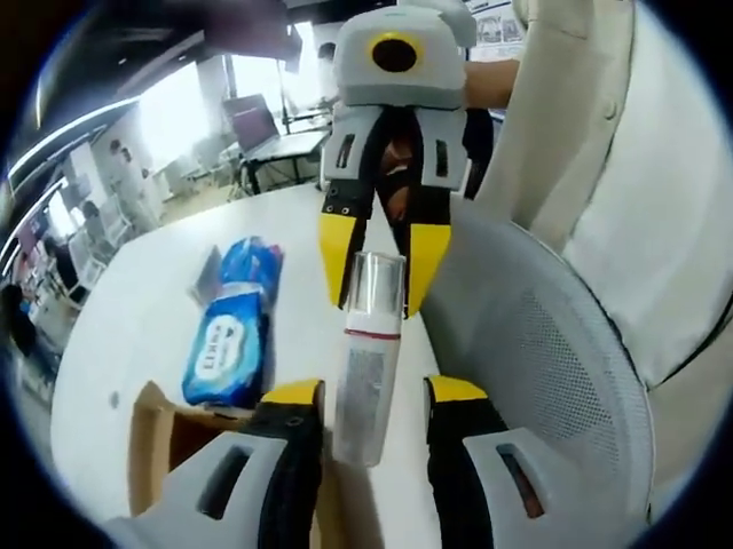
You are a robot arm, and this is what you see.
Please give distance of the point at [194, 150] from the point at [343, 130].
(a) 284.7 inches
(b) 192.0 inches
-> b
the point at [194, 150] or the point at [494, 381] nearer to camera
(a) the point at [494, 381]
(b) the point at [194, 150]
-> a
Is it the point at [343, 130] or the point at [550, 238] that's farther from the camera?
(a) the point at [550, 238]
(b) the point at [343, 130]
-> a
